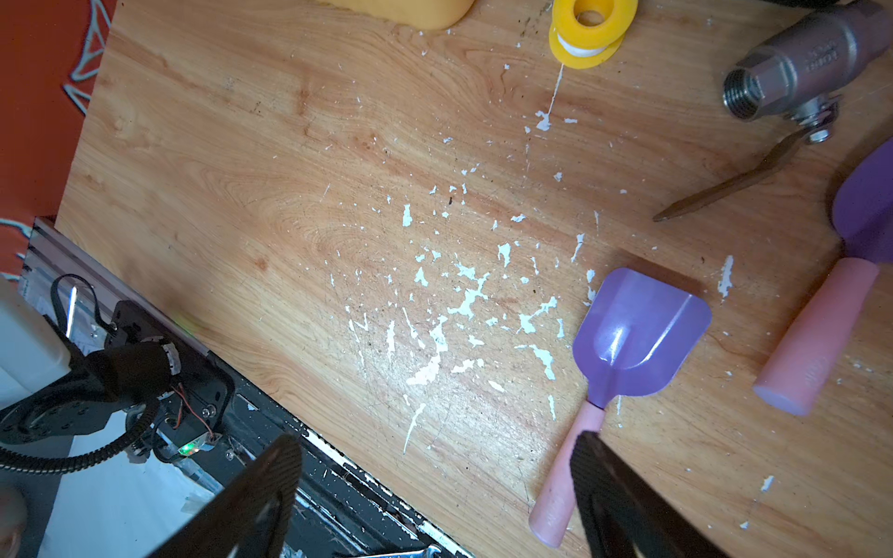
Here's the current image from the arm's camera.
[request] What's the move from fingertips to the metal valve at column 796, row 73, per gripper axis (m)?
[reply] Right 0.214 m, up 0.104 m, forward 0.156 m
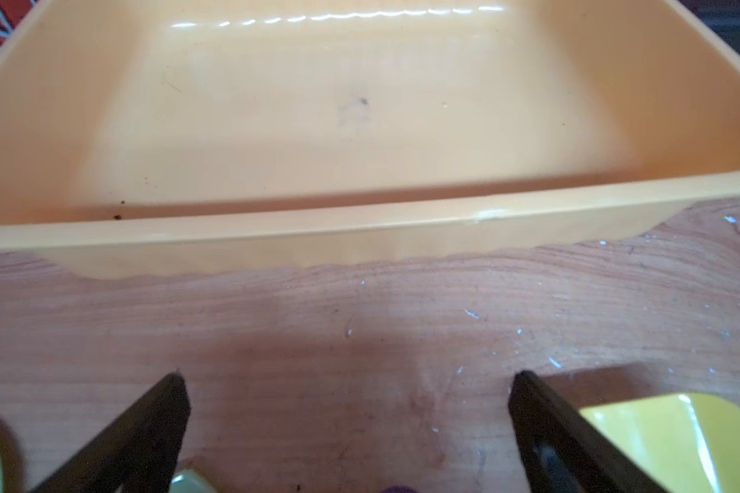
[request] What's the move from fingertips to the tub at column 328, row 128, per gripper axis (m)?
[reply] Left 0.011 m, up 0.027 m, forward 0.156 m
